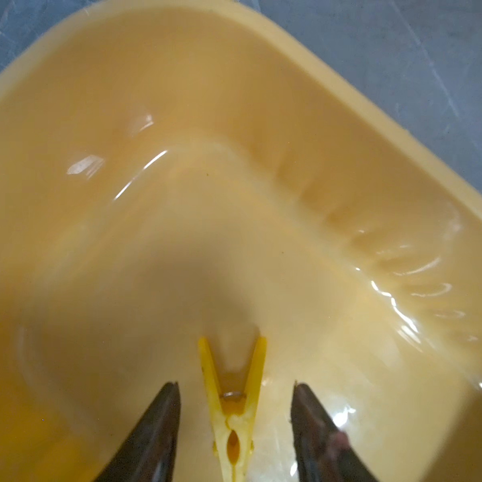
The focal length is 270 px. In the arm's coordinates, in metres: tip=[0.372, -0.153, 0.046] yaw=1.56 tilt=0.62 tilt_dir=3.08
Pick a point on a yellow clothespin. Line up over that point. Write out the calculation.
Yellow clothespin: pixel (233, 422)
Where the gripper would land: (238, 370)
Offset right in the image: about -0.003 m
Offset up in the image: about -0.014 m
Image right, in the arm's axes = (cos(yaw), sin(yaw)) = (cos(1.56), sin(1.56)) = (0.011, 1.000)
Image up, in the arm's axes = (-sin(yaw), cos(yaw)) = (-1.000, 0.011)
Move = offset right * image right + offset up * image up = -0.003 * (0.011, 1.000) + (-0.014) * (-1.000, 0.011) = (0.014, -0.003) m
New position = tip + move = (0.372, -0.153) + (0.014, -0.003) = (0.386, -0.156) m
Length of the move = sqrt(0.014^2 + (-0.003)^2) = 0.014 m
Lined up before the move (within 0.02 m)? 0.014 < 0.02, so yes
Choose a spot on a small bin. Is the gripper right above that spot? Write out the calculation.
Small bin: pixel (159, 83)
Where the gripper would land: (238, 370)
Offset right in the image: about -0.032 m
Offset up in the image: about 0.106 m
Image right, in the arm's axes = (cos(yaw), sin(yaw)) = (cos(1.56), sin(1.56)) = (0.011, 1.000)
Image up, in the arm's axes = (-sin(yaw), cos(yaw)) = (-1.000, 0.011)
Move = offset right * image right + offset up * image up = -0.032 * (0.011, 1.000) + 0.106 * (-1.000, 0.011) = (-0.106, -0.031) m
New position = tip + move = (0.372, -0.153) + (-0.106, -0.031) = (0.266, -0.184) m
Length of the move = sqrt((-0.106)^2 + (-0.031)^2) = 0.110 m
Lined up (within 0.02 m)? 0.110 >= 0.02, so no
